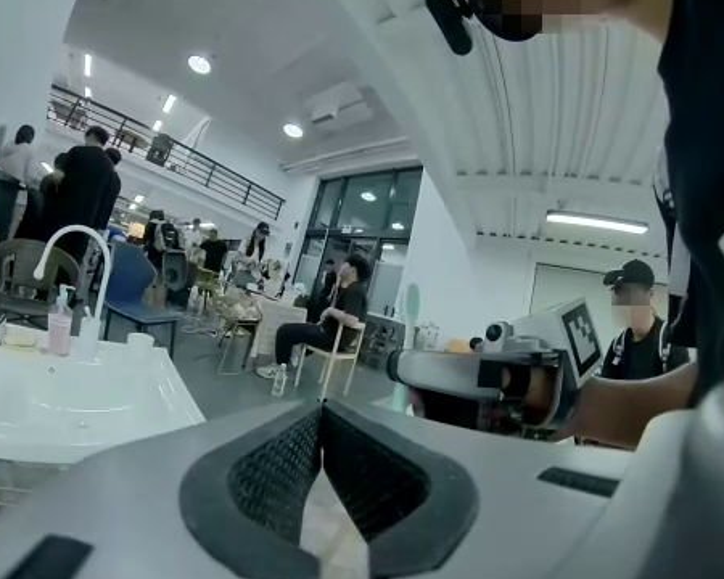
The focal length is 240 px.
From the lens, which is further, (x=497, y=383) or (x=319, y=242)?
(x=319, y=242)

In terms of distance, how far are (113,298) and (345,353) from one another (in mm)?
1730

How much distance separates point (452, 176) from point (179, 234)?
320.6cm

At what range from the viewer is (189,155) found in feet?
15.70

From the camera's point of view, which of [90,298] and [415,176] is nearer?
[90,298]

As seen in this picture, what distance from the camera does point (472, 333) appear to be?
397.5 cm

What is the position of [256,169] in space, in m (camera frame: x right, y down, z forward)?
(-3.089, -3.647, 6.357)

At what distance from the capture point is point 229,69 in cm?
369.0

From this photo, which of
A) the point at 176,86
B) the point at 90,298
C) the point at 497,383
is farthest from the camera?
the point at 176,86

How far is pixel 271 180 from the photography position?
682.5 cm

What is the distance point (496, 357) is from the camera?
6.74 inches

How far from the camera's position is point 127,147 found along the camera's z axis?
146.11 inches

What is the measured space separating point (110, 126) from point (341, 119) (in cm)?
562.6

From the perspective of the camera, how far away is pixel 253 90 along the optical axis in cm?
437.7

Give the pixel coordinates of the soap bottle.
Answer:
[58,322]

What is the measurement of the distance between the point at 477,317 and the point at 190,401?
4226mm

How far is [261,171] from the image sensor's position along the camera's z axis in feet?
21.29

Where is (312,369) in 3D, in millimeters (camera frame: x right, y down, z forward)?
(-505, 859, 2503)
